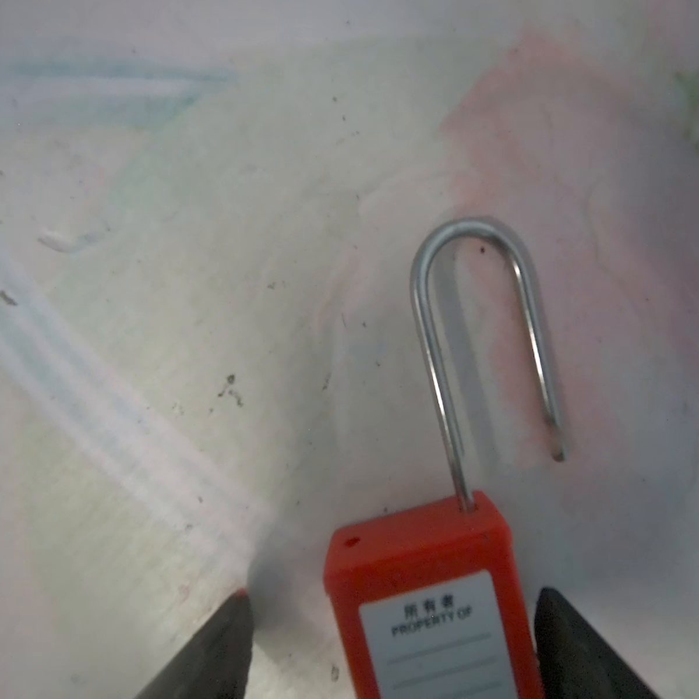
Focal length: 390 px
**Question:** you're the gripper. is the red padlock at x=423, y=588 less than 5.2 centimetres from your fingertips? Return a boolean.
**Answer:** true

